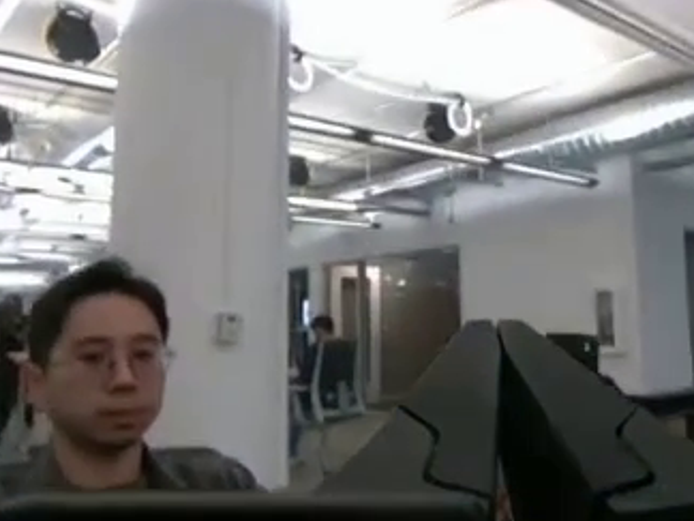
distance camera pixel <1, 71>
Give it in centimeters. 412.2
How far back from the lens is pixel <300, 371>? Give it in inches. 196.7
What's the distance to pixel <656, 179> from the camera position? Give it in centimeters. 509.0
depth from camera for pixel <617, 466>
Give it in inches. 2.4
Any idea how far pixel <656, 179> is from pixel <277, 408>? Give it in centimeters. 363.9
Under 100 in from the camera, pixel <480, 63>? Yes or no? No.
